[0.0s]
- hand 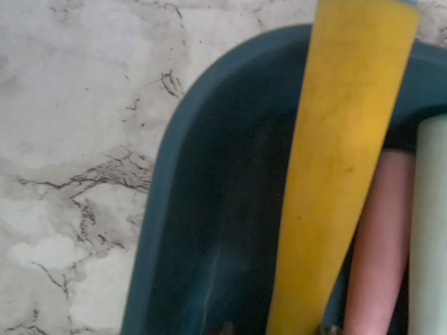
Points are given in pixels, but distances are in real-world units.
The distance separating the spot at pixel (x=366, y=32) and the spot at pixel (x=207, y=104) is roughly 44 mm.
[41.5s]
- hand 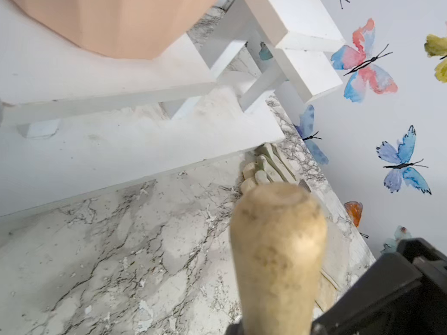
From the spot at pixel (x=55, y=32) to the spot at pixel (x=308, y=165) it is 540 mm.
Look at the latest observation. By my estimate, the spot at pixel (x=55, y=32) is 182 mm from the camera.
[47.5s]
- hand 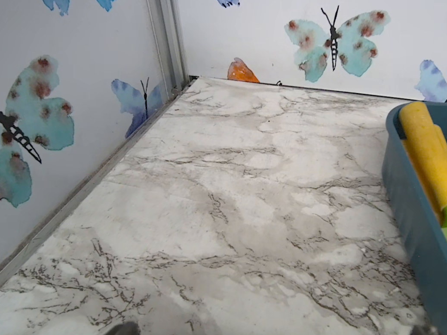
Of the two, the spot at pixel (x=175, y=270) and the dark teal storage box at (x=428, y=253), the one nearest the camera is the dark teal storage box at (x=428, y=253).
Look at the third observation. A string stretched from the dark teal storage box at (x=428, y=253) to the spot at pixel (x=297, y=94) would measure 316 mm.
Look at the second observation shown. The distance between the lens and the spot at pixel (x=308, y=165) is 634 mm.
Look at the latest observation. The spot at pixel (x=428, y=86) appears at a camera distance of 420 mm.
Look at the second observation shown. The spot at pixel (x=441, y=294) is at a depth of 101 mm.
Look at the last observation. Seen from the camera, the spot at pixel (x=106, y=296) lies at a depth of 226 mm.
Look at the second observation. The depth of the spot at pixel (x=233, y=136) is 483 mm.
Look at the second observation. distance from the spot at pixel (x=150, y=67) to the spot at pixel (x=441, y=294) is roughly 208 mm
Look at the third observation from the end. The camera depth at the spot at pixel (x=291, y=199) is 82 mm.
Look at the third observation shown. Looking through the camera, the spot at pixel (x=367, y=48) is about 423 mm away.
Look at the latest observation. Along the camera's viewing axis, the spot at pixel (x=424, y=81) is 419 mm out.
